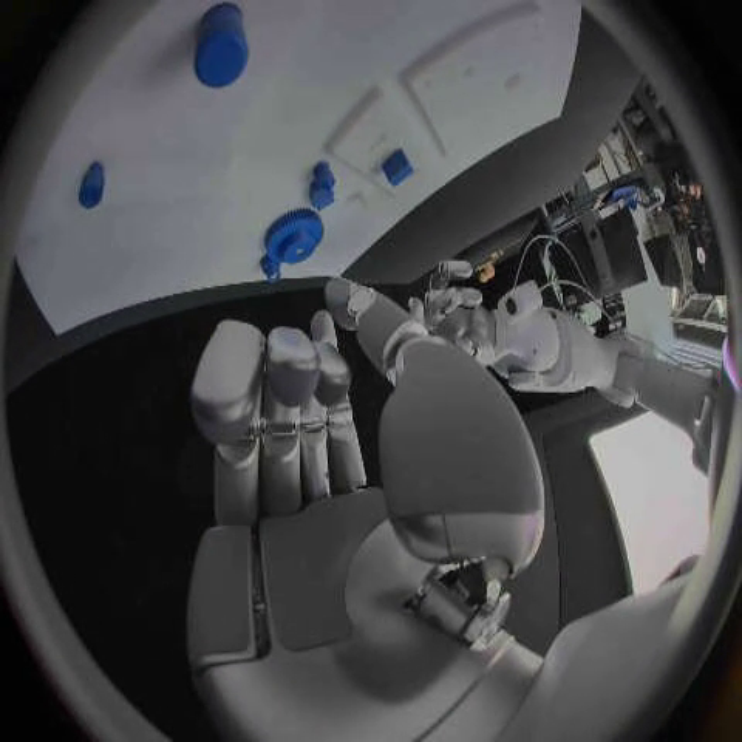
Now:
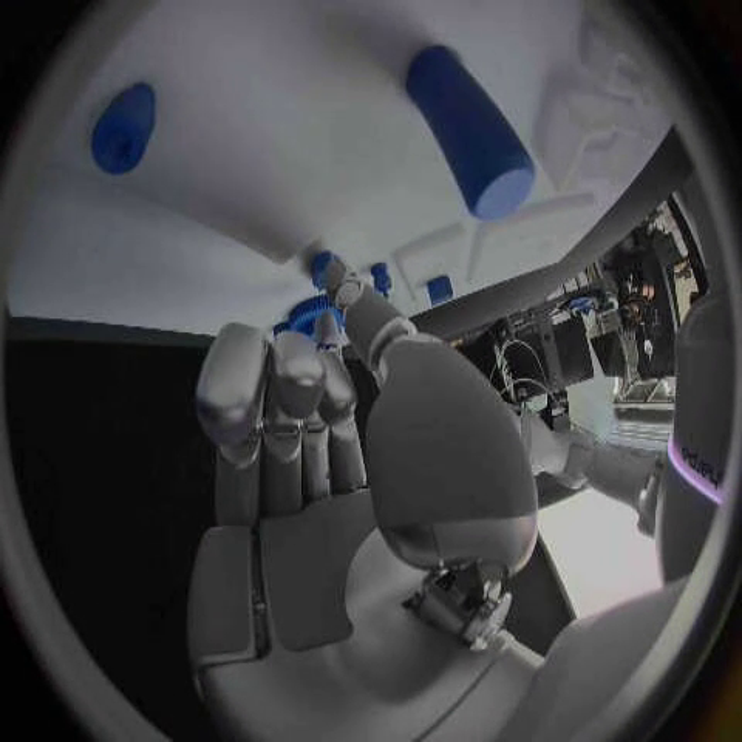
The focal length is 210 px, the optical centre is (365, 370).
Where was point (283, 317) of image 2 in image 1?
[259, 247]
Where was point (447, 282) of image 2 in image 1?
[402, 153]
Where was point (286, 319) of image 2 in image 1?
[262, 248]
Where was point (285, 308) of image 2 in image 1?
[259, 235]
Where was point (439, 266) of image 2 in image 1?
[383, 138]
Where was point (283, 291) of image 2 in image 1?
[248, 221]
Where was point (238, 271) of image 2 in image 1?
[202, 219]
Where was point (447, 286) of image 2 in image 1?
[402, 157]
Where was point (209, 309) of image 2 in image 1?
[197, 260]
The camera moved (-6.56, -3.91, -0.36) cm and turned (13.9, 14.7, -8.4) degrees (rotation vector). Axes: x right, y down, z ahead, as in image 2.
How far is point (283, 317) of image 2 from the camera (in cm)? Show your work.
In image 1: (259, 247)
Lens distortion: too large to triangulate
Depth by eye ≈ 18.7 cm
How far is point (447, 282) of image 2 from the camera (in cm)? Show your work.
In image 1: (402, 153)
Lens distortion: too large to triangulate
Depth by eye ≈ 17.6 cm
